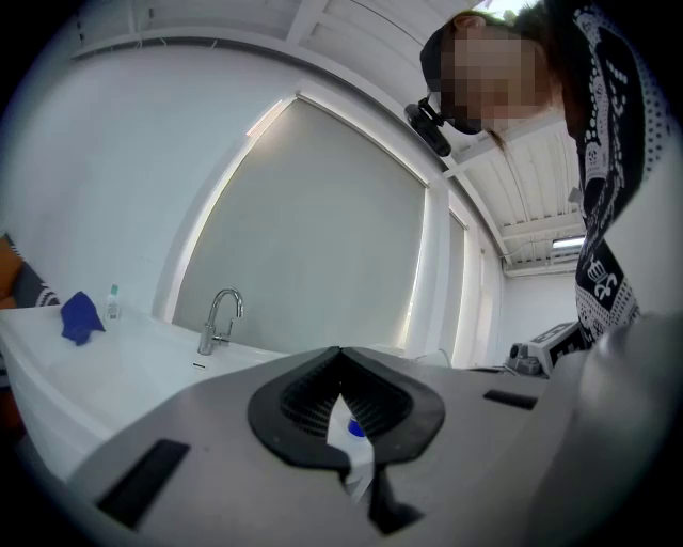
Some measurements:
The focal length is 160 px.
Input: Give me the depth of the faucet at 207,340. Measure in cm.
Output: about 43.8 cm
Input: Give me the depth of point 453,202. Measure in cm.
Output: about 172.9 cm
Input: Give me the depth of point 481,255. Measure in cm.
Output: about 244.9 cm
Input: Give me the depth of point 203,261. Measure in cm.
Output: about 64.4 cm
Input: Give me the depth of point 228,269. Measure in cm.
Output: about 70.1 cm
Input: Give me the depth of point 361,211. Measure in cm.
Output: about 111.4 cm
